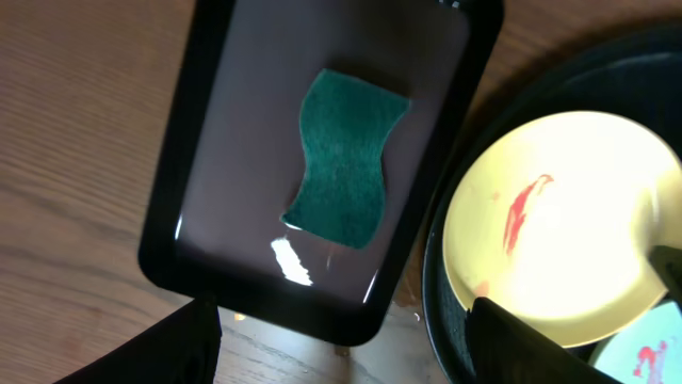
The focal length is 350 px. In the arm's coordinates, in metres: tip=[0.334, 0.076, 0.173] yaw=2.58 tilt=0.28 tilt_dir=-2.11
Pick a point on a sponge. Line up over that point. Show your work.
Sponge: at (343, 157)
Where the gripper would land: (343, 200)
Error right in the picture ~ 0.000 m
Error up in the picture ~ 0.031 m
Picture right, in the arm's axes = (cos(yaw), sin(yaw)) = (cos(2.58), sin(2.58)) = (-0.846, 0.533)
Picture up, in the arm's axes = (-sin(yaw), cos(yaw)) = (-0.533, -0.846)
Move = error right * picture right + error up * picture up = 0.000 * (-0.846, 0.533) + 0.031 * (-0.533, -0.846) = (-0.017, -0.026) m
Target = tip + move = (0.334, 0.076) + (-0.017, -0.026) = (0.317, 0.050) m
Length of the move = sqrt((-0.017)**2 + (-0.026)**2) = 0.031 m
Lined up before the move (within 0.02 m)? 0.031 >= 0.02, so no
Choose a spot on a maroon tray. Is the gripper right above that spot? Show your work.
Maroon tray: at (229, 181)
Where the gripper would land: (343, 200)
Error right in the picture ~ -0.091 m
Error up in the picture ~ 0.008 m
Picture right, in the arm's axes = (cos(yaw), sin(yaw)) = (cos(2.58), sin(2.58)) = (-0.846, 0.533)
Picture up, in the arm's axes = (-sin(yaw), cos(yaw)) = (-0.533, -0.846)
Move = error right * picture right + error up * picture up = -0.091 * (-0.846, 0.533) + 0.008 * (-0.533, -0.846) = (0.073, -0.055) m
Target = tip + move = (0.334, 0.076) + (0.073, -0.055) = (0.407, 0.021) m
Length of the move = sqrt(0.073**2 + (-0.055)**2) = 0.091 m
Lined up (within 0.02 m)? 0.091 >= 0.02, so no
